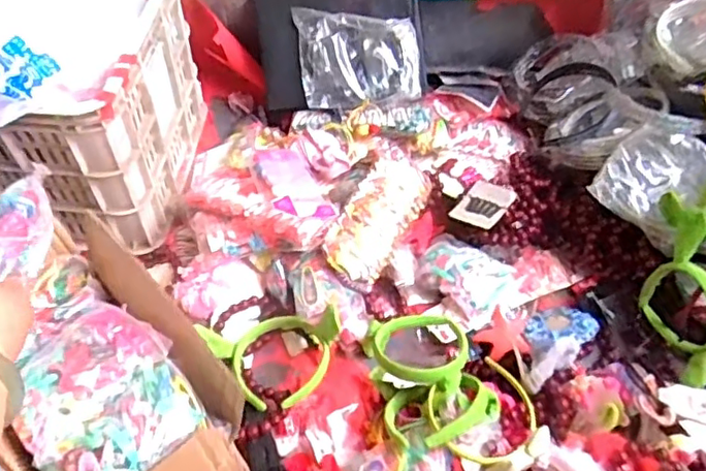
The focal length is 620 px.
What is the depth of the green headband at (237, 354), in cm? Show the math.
Edges: (201, 337), (339, 317)
Physical size ~ 17.2 cm
Size in the image = sqrt((339 - 201)**2 + (337 - 317)**2) = 139 px
Depth = focal length * physical size / size in the image = 620 * 17.2 / 139 = 76.7 cm
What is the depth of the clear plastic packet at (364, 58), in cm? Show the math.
Edges: (298, 57), (421, 57)
Physical size ~ 20.1 cm
Size in the image = 421 - 298 = 123 px
Depth = focal length * physical size / size in the image = 620 * 20.1 / 123 = 101.3 cm
